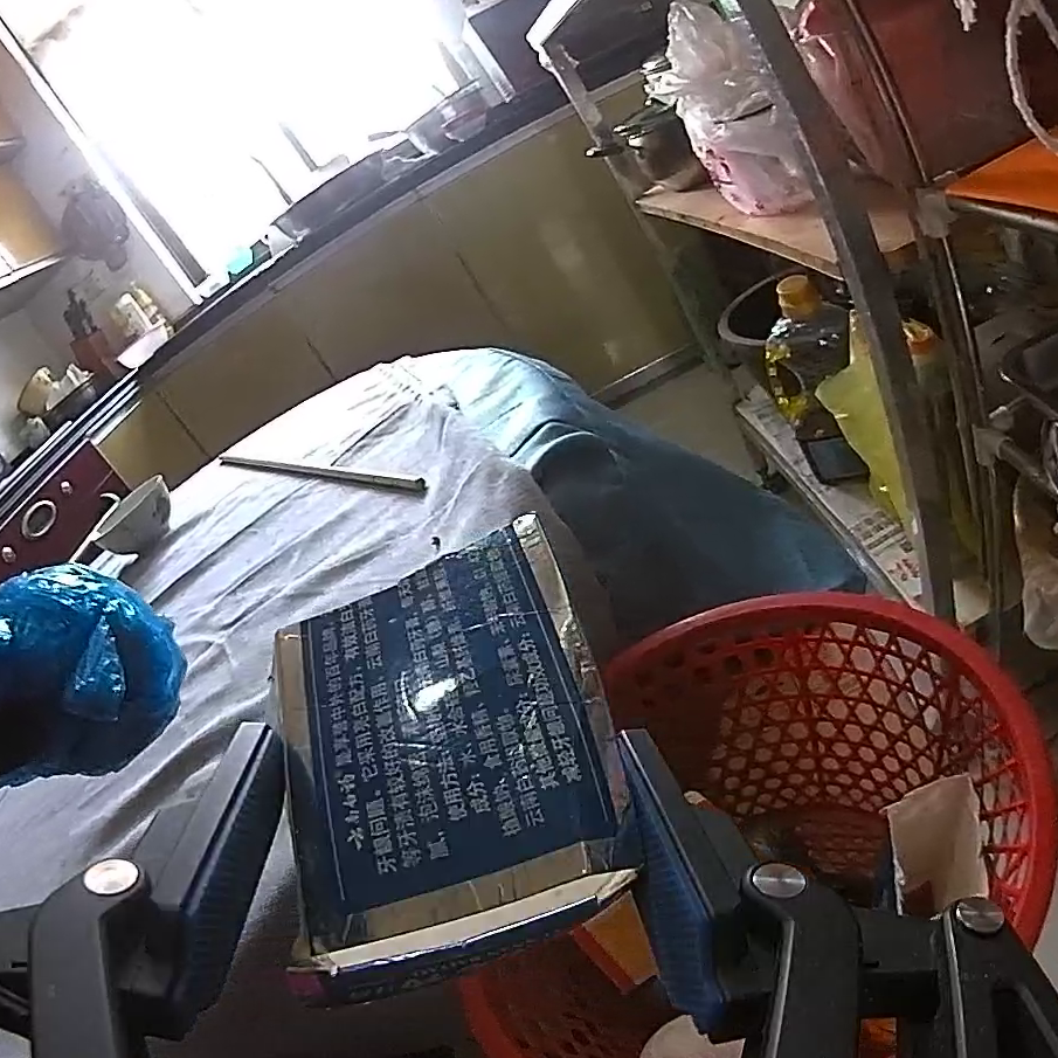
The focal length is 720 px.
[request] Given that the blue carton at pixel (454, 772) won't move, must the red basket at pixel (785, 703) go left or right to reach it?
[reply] Left.
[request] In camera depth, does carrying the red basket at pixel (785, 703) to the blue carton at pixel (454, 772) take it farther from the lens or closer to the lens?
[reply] Closer.
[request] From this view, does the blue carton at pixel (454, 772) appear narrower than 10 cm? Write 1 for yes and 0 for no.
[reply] 1
